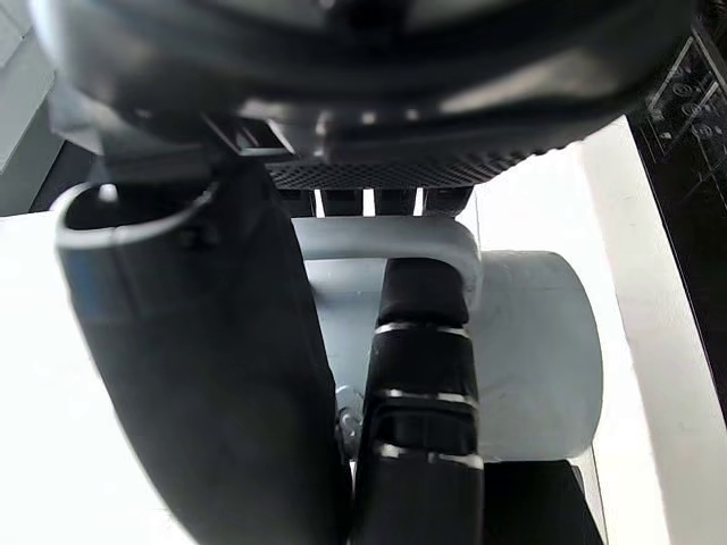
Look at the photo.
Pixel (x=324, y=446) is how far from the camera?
67 mm.

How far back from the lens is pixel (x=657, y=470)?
170 mm.

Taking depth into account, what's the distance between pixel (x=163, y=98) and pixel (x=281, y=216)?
23 mm.

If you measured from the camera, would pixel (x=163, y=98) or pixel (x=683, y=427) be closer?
Pixel (x=163, y=98).

